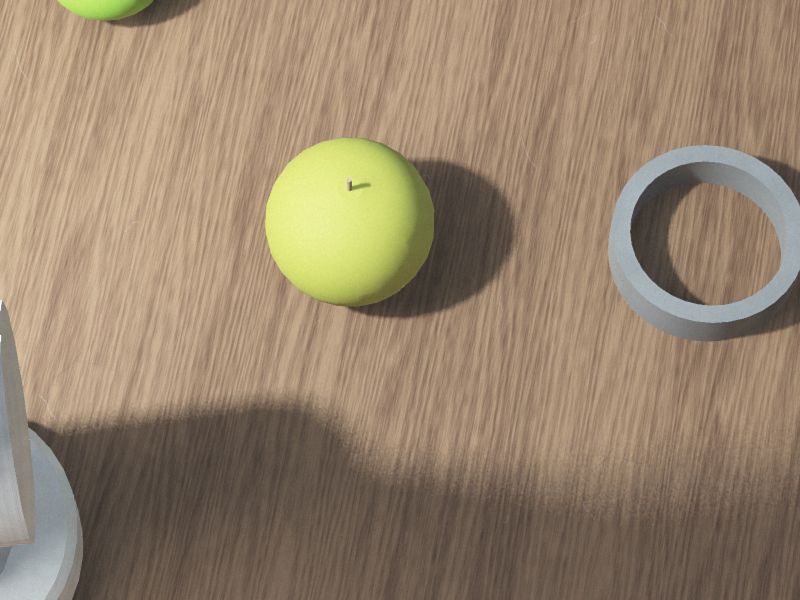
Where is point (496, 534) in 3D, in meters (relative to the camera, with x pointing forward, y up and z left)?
(1.287, -0.110, -0.045)

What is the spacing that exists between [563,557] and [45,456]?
0.804 ft

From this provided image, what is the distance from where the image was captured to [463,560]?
4.207ft

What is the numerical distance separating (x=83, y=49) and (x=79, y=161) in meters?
0.06

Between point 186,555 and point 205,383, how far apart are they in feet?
0.28

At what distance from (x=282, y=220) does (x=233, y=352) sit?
0.08m

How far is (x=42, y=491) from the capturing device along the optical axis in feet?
4.12

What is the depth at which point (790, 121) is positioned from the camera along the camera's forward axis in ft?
4.50

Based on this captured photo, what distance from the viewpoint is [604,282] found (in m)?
1.34

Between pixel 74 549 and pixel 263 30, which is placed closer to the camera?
pixel 74 549

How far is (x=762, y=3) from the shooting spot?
55.03 inches

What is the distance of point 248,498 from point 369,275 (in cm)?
12.0

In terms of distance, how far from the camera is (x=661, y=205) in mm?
1354

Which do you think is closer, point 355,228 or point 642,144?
point 355,228

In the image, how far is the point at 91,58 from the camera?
4.534 ft

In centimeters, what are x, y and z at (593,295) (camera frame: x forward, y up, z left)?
(133.5, 0.2, -9.4)

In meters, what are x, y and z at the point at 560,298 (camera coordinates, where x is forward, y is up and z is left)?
(1.334, 0.001, -0.078)

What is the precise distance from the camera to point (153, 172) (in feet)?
4.46

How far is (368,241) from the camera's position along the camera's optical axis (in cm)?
127.1

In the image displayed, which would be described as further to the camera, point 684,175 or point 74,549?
point 684,175

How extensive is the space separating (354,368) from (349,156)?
0.11 meters
